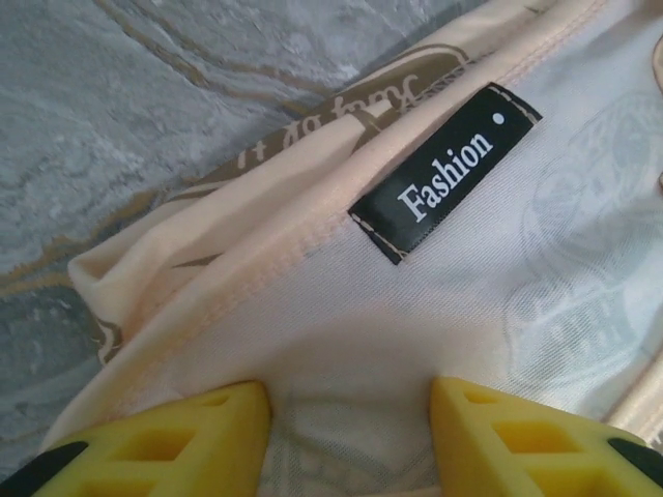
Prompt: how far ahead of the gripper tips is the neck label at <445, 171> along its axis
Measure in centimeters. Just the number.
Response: 1.9

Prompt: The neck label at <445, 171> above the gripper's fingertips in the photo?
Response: yes

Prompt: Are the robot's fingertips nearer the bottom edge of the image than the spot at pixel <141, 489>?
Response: no

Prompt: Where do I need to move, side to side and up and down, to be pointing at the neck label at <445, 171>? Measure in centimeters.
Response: right 2.2, then up 4.9

